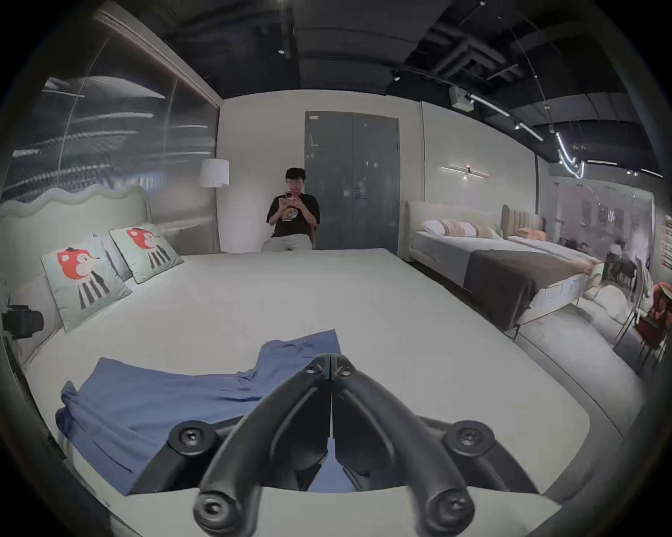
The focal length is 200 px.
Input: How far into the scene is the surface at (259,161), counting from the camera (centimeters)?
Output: I'd estimate 251 centimeters.
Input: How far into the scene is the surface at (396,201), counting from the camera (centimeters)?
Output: I'd estimate 292 centimeters.
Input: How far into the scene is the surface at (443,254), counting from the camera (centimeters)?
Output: I'd estimate 204 centimeters.
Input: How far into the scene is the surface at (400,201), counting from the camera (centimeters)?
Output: I'd estimate 292 centimeters.
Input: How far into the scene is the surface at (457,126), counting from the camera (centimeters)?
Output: I'd estimate 254 centimeters.
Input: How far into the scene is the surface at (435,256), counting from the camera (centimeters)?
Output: I'd estimate 222 centimeters.
